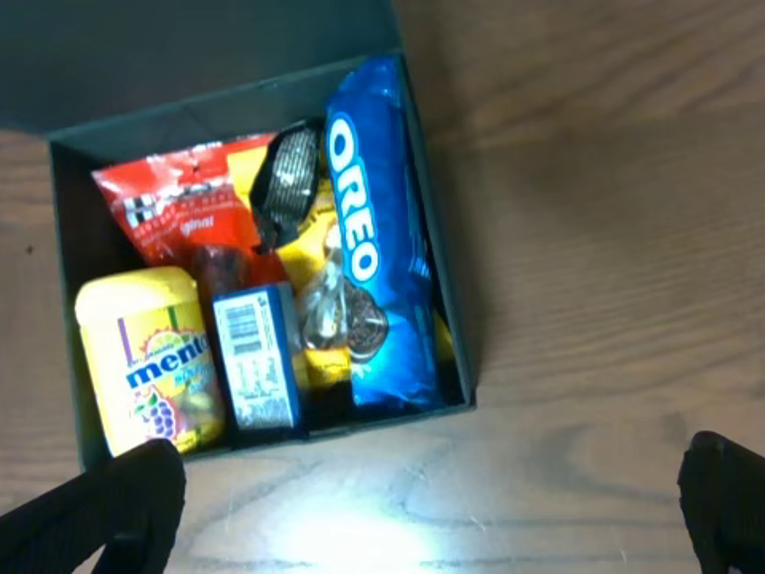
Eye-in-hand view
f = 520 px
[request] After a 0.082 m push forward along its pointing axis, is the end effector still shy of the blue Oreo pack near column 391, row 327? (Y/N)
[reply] Y
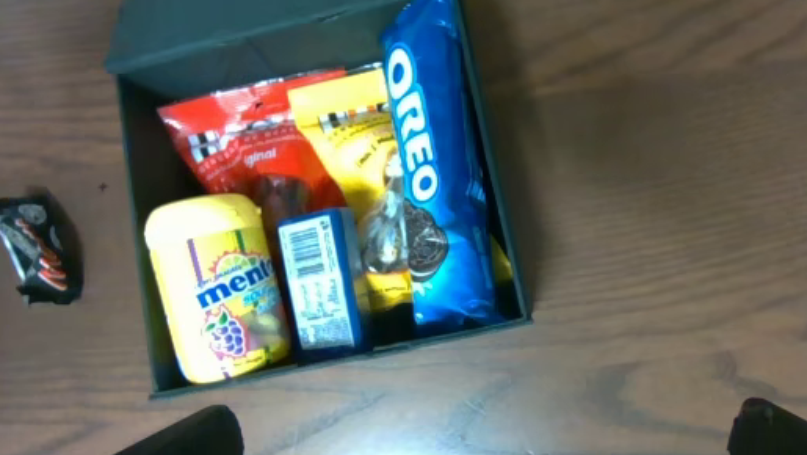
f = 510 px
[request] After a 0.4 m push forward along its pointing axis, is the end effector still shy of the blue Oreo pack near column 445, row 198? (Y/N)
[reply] N
